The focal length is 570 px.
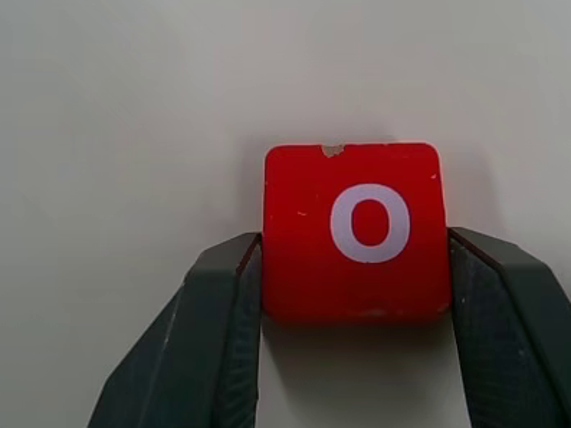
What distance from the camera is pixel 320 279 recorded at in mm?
93

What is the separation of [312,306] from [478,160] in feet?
0.163

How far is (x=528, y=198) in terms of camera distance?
0.365 feet

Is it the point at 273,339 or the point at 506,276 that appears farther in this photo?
the point at 273,339

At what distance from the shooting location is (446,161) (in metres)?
0.116

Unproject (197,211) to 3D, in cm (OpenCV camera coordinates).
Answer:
(-1.7, 0.0, 11.5)

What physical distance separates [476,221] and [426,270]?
0.025 meters

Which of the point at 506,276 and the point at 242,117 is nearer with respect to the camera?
the point at 506,276

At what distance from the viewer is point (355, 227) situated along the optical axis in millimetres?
95

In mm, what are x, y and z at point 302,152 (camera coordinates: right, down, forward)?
(3, -11, 100)

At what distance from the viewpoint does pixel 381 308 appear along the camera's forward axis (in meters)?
0.091

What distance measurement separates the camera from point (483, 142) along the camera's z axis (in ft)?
0.380

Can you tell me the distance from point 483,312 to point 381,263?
0.020 m

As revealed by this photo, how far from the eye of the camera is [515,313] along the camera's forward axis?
0.218 feet

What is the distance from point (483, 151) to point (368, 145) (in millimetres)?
31

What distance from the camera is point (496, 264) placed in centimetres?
7.4

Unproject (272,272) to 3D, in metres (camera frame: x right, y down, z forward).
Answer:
(-0.002, 0.010, 0.094)

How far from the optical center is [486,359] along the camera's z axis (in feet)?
0.249

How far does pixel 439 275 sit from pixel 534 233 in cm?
3.0

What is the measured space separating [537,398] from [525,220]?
5.7cm
